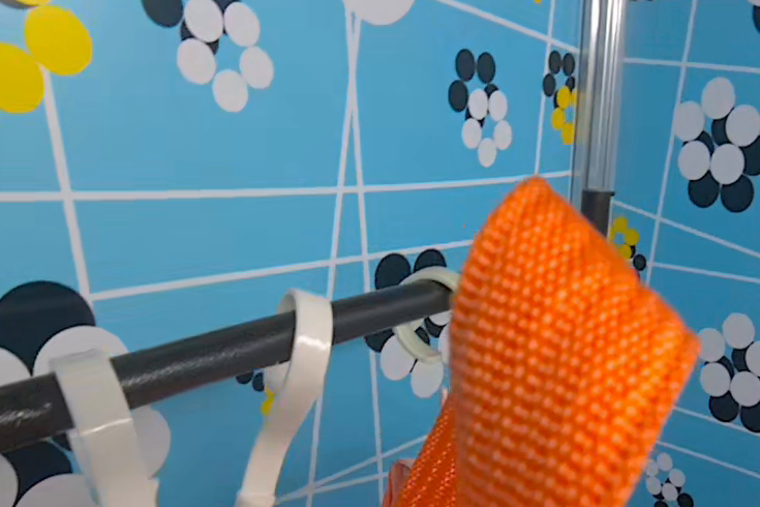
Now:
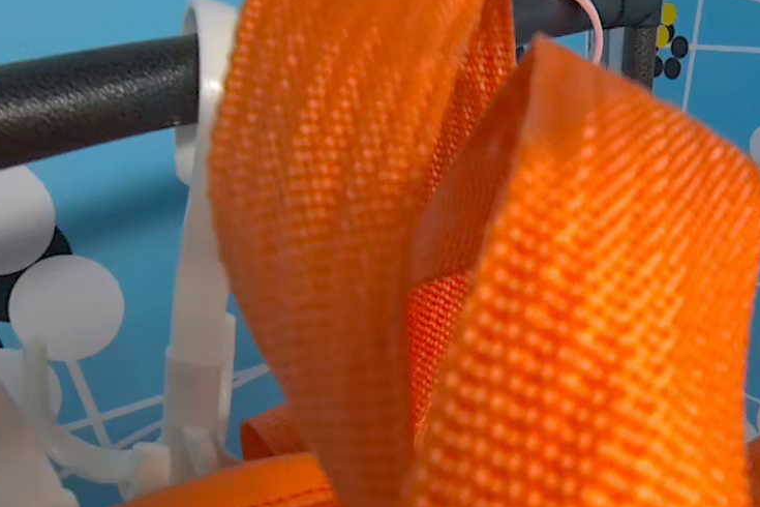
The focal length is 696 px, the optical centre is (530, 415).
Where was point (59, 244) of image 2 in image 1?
hidden
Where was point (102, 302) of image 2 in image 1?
[155, 441]
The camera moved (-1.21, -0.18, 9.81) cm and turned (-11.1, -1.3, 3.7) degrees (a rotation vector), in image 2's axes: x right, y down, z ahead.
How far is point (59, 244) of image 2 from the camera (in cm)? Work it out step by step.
Match in image 1: hidden, so can't triangulate
Depth ~ 37.2 cm
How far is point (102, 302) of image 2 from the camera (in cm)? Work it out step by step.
Match in image 1: (155, 441)
Lens distortion: small, but non-square pixels can throw off triangulation
Depth ~ 39.7 cm
